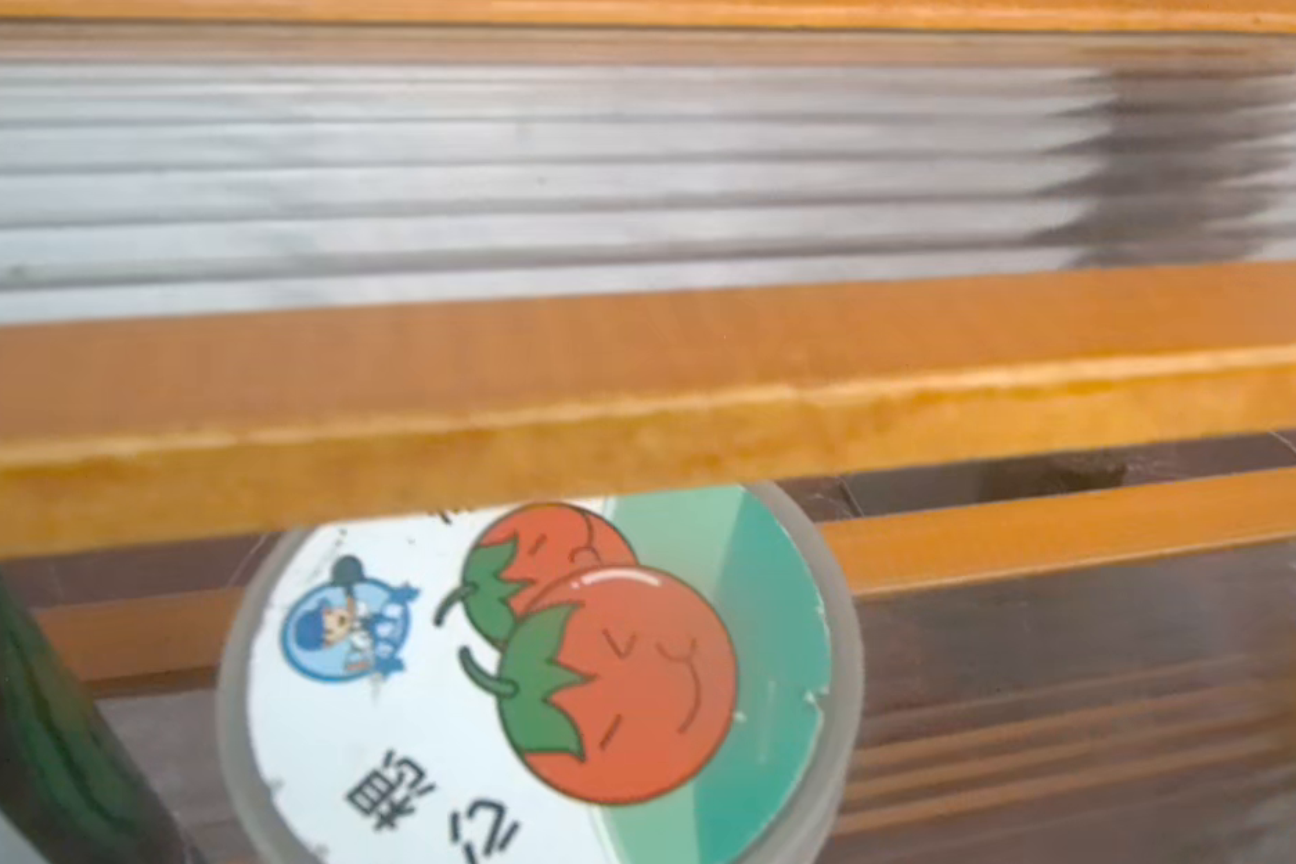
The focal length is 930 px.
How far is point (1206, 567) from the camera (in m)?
0.264
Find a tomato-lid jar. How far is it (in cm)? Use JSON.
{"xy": [540, 713], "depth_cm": 11.7}
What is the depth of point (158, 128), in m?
0.105
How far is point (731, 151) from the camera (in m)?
0.115
